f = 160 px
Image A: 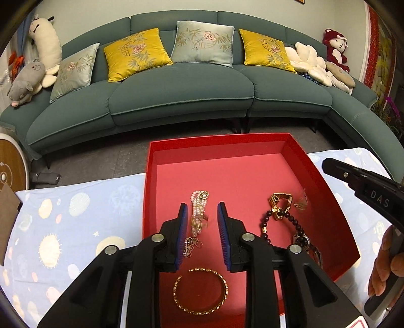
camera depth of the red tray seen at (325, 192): 17 centimeters
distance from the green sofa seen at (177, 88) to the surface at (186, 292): 70 centimeters
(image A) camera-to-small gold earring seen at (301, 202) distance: 21 centimeters
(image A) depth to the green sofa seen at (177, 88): 62 centimeters
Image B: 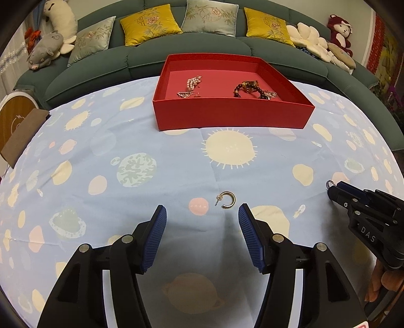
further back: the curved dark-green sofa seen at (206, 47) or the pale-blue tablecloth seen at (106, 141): The curved dark-green sofa
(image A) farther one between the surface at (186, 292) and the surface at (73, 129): The surface at (73, 129)
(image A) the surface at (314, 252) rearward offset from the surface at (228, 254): 8 centimeters
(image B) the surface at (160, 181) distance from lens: 17 centimeters
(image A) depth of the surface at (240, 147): 26 centimeters
